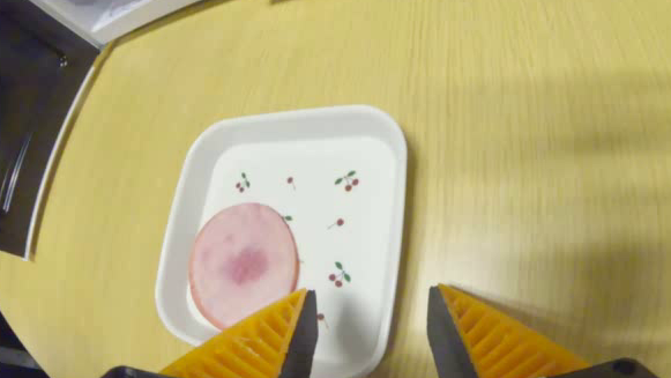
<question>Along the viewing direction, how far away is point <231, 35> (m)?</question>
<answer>Approximately 0.298 m</answer>
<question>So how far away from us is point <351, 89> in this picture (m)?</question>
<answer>Approximately 0.220 m</answer>
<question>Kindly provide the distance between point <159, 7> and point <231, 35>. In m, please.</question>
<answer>Approximately 0.142 m</answer>
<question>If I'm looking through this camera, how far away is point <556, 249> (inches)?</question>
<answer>Approximately 5.6 in</answer>
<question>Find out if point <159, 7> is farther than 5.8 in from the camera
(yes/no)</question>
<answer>Yes</answer>
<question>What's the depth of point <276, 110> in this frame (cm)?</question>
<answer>Approximately 23.9 cm</answer>
